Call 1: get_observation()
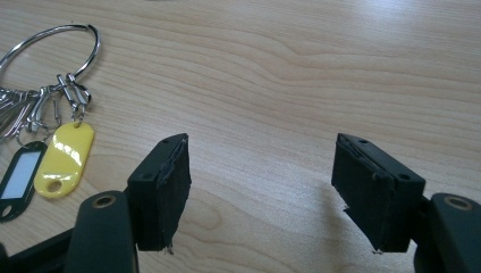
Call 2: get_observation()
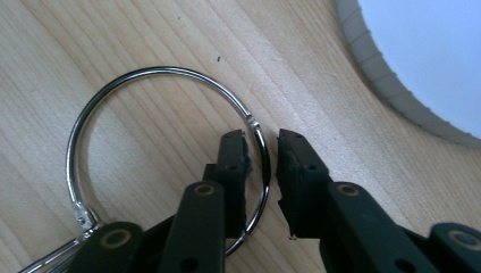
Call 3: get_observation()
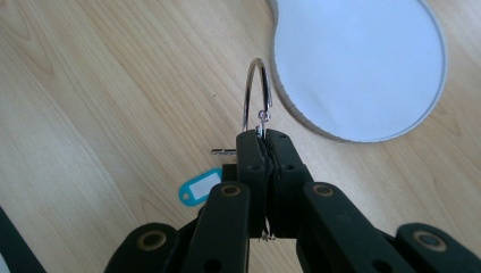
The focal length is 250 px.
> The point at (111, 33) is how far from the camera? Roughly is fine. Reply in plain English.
232 millimeters or so.
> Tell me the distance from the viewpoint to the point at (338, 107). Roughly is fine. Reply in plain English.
It's roughly 227 millimeters from the lens.
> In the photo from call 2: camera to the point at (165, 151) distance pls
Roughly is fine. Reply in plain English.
I'd estimate 110 millimeters.
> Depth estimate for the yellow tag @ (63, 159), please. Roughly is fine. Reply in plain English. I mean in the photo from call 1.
Close to 140 millimeters.
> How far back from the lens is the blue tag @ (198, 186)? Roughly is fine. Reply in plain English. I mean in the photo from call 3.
I'd estimate 223 millimeters.
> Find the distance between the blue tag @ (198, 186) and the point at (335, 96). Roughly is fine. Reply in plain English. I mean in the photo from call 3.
Somewhere around 151 millimeters.
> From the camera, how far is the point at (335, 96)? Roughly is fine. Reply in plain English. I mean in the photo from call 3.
Maybe 229 millimeters.
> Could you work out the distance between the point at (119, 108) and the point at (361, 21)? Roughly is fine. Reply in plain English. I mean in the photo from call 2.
Close to 110 millimeters.
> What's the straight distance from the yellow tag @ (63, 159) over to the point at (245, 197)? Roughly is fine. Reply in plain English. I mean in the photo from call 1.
Straight line: 107 millimeters.
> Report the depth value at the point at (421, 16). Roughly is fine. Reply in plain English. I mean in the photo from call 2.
Roughly 103 millimeters from the viewpoint.
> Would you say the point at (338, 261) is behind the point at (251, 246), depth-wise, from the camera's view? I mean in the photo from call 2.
No
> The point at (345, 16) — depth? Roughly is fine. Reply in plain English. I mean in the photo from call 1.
Roughly 182 millimeters.
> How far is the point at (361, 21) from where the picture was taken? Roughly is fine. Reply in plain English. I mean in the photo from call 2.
Somewhere near 102 millimeters.
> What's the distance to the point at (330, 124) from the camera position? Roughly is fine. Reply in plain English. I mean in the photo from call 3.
That's 224 millimeters.
